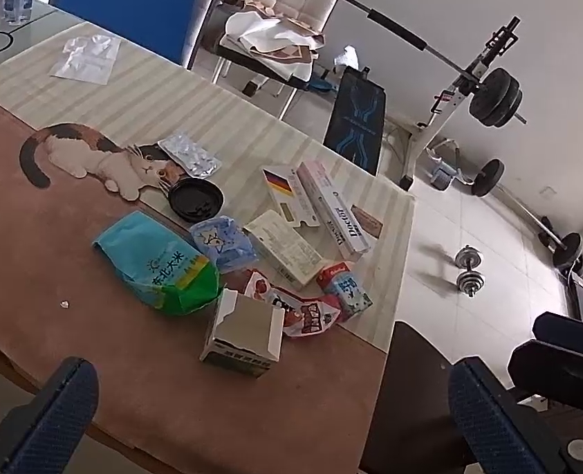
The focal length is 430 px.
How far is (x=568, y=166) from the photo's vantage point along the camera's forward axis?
2570 millimetres

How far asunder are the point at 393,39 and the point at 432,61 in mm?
285

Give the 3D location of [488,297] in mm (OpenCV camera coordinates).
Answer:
(1092, 332, 2154)

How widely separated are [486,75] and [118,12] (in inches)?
77.43

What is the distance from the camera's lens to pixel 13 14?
2.402ft

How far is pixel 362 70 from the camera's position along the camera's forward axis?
8.326ft

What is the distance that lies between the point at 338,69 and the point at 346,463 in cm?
235.6

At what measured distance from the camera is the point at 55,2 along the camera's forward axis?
97.3 cm

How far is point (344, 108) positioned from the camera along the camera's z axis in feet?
7.17

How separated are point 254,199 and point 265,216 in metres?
0.05

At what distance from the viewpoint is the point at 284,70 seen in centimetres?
169.9

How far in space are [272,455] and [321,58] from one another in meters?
2.47

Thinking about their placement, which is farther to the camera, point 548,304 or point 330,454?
point 548,304

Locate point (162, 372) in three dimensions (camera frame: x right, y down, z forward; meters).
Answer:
(-0.163, 0.174, 0.505)

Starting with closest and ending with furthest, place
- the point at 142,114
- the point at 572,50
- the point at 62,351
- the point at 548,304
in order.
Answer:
the point at 62,351
the point at 142,114
the point at 572,50
the point at 548,304

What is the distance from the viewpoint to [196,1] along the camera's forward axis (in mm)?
1180

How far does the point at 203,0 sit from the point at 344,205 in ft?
2.89

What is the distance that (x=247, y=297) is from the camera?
20.67 inches

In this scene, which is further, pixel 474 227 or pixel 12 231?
pixel 474 227

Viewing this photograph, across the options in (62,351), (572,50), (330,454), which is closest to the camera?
(62,351)

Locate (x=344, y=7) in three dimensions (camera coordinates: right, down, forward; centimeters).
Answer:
(33.4, -139.1, 229.8)

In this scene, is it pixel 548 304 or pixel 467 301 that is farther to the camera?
pixel 548 304

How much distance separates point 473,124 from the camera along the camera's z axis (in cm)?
261.8
